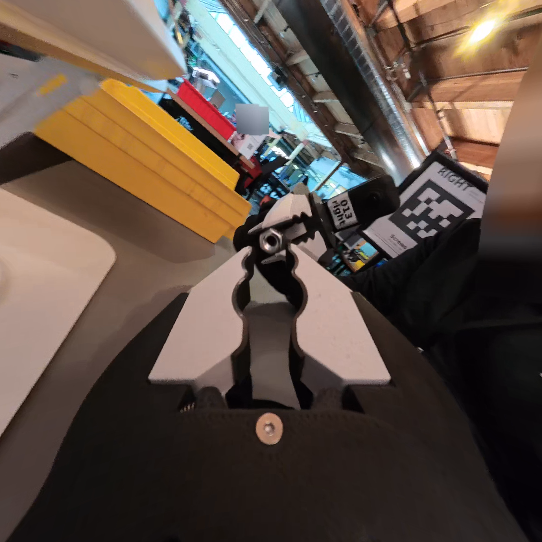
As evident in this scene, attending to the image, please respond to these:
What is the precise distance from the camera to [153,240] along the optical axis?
0.30 m

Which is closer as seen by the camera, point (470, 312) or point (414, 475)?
point (414, 475)

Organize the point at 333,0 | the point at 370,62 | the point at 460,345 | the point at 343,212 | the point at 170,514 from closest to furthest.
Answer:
1. the point at 170,514
2. the point at 343,212
3. the point at 460,345
4. the point at 333,0
5. the point at 370,62

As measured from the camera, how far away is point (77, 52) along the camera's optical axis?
0.243 feet

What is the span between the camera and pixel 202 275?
1.052ft

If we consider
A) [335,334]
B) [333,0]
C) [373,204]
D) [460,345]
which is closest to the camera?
[335,334]

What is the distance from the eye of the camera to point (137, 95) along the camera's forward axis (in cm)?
41.9

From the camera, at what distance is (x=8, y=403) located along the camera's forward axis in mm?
113

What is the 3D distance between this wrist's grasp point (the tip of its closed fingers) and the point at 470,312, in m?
0.39

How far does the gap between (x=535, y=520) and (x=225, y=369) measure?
16.64 inches

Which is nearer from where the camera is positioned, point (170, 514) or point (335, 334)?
point (170, 514)

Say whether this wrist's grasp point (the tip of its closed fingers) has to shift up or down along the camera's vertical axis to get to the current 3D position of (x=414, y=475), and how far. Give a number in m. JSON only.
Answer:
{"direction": "down", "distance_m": 0.054}

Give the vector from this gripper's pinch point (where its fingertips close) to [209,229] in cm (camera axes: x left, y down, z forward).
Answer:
(10.8, -5.7, 24.8)

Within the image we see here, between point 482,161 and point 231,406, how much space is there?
520.9 centimetres

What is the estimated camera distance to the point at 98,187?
300 mm

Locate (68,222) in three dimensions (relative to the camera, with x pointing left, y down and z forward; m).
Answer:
(0.195, -0.047, 0.220)

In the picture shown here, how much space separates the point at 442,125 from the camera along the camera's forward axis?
3415mm

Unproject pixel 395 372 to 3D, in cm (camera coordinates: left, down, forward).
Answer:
(-3.5, 2.9, 6.4)

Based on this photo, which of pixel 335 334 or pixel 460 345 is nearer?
pixel 335 334

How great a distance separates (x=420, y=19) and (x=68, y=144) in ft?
15.15

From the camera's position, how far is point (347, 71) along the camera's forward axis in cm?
357.9

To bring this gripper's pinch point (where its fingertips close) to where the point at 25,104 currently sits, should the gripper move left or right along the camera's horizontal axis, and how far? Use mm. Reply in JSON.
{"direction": "left", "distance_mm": 150}

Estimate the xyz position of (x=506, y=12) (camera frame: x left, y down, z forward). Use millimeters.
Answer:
(-2327, -2559, 2249)

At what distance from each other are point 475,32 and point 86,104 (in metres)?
4.16

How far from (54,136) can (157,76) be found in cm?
24.6

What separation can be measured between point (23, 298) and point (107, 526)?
6.96 inches

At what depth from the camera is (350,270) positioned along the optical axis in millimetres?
3058
